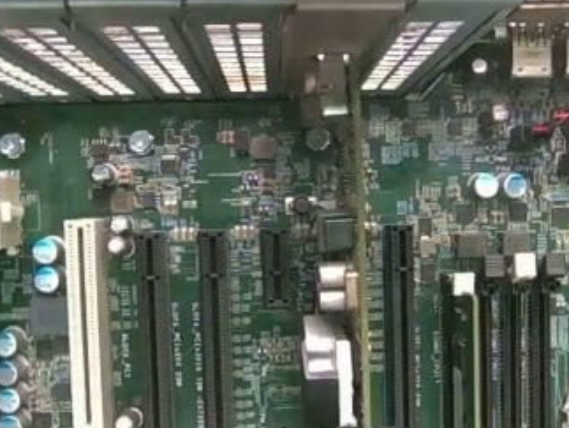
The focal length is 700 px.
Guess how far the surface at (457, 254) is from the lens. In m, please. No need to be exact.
0.23 m

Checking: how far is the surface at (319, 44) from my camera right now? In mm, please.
154 mm

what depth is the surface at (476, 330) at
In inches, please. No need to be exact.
8 in

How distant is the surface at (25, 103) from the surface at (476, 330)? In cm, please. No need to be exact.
16 cm

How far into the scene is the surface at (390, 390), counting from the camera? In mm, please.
233 mm

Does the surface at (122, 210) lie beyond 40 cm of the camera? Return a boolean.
False

